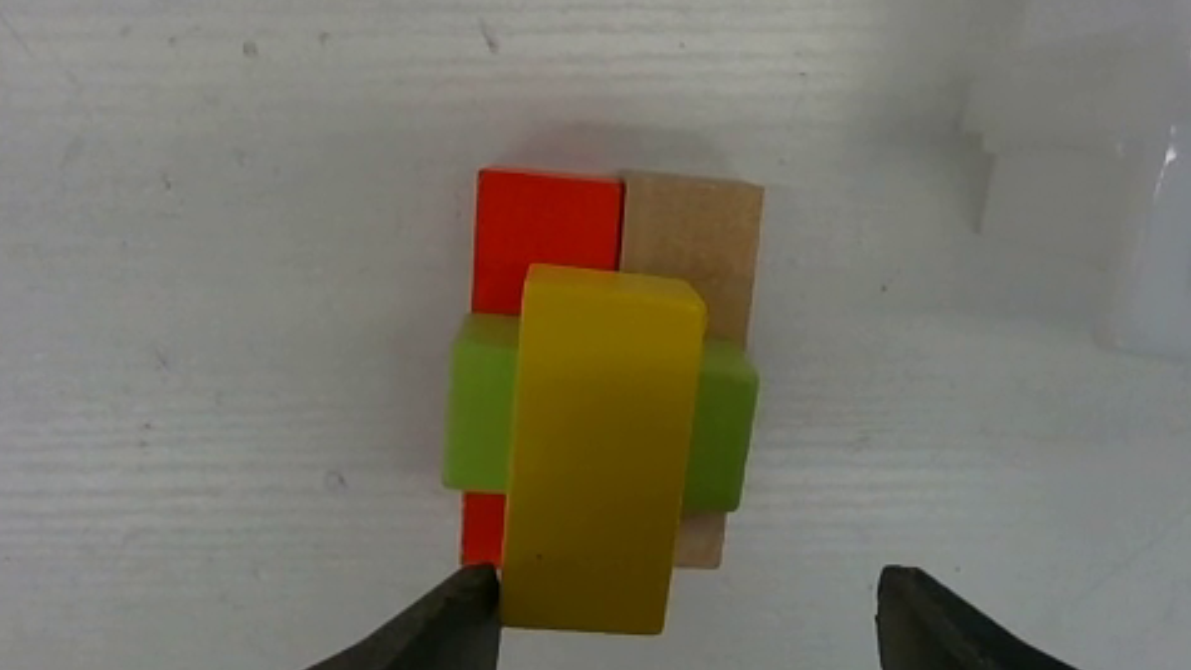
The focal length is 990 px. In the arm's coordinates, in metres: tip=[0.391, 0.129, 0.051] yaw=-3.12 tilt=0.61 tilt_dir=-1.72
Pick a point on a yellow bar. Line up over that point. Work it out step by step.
Yellow bar: at (605, 447)
Where the gripper would land: (695, 568)
Offset right in the picture ≈ -0.014 m
Offset up in the picture ≈ 0.021 m
Picture right, in the arm's axes = (cos(yaw), sin(yaw)) = (cos(-3.12), sin(-3.12)) = (-1.000, -0.022)
Picture up, in the arm's axes = (-sin(yaw), cos(yaw)) = (0.022, -1.000)
Move = offset right × picture right + offset up × picture up = -0.014 × (-1.000, -0.022) + 0.021 × (0.022, -1.000) = (0.014, -0.021) m
Goal = tip + move = (0.391, 0.129) + (0.014, -0.021) = (0.405, 0.108) m
Length of the move = √(0.014² + (-0.021)²) = 0.025 m
Already lined up (within 0.02 m)? 0.025 ≥ 0.02, so no
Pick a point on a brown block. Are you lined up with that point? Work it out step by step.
Brown block: at (695, 247)
Where the gripper would land: (695, 568)
Offset right in the picture ≈ 0.005 m
Offset up in the picture ≈ 0.045 m
Picture right, in the arm's axes = (cos(yaw), sin(yaw)) = (cos(-3.12), sin(-3.12)) = (-1.000, -0.022)
Picture up, in the arm's axes = (-sin(yaw), cos(yaw)) = (0.022, -1.000)
Move = offset right × picture right + offset up × picture up = 0.005 × (-1.000, -0.022) + 0.045 × (0.022, -1.000) = (-0.004, -0.045) m
Goal = tip + move = (0.391, 0.129) + (-0.004, -0.045) = (0.387, 0.084) m
Length of the move = √((-0.004)² + (-0.045)²) = 0.045 m
Lined up (within 0.02 m)? 0.045 ≥ 0.02, so no
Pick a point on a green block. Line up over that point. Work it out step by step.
Green block: at (728, 435)
Where the gripper would land: (695, 568)
Offset right in the picture ≈ 0.007 m
Offset up in the picture ≈ 0.015 m
Picture right, in the arm's axes = (cos(yaw), sin(yaw)) = (cos(-3.12), sin(-3.12)) = (-1.000, -0.022)
Picture up, in the arm's axes = (-sin(yaw), cos(yaw)) = (0.022, -1.000)
Move = offset right × picture right + offset up × picture up = 0.007 × (-1.000, -0.022) + 0.015 × (0.022, -1.000) = (-0.007, -0.015) m
Goal = tip + move = (0.391, 0.129) + (-0.007, -0.015) = (0.384, 0.114) m
Length of the move = √((-0.007)² + (-0.015)²) = 0.017 m
Already lined up (within 0.02 m)? 0.017 < 0.02, so yes
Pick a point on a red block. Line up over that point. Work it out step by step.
Red block: at (545, 237)
Where the gripper would land: (695, 568)
Offset right in the picture ≈ -0.022 m
Offset up in the picture ≈ 0.046 m
Picture right, in the arm's axes = (cos(yaw), sin(yaw)) = (cos(-3.12), sin(-3.12)) = (-1.000, -0.022)
Picture up, in the arm's axes = (-sin(yaw), cos(yaw)) = (0.022, -1.000)
Move = offset right × picture right + offset up × picture up = -0.022 × (-1.000, -0.022) + 0.046 × (0.022, -1.000) = (0.023, -0.046) m
Goal = tip + move = (0.391, 0.129) + (0.023, -0.046) = (0.414, 0.083) m
Length of the move = √(0.023² + (-0.046)²) = 0.051 m
Already lined up (within 0.02 m)? 0.051 ≥ 0.02, so no
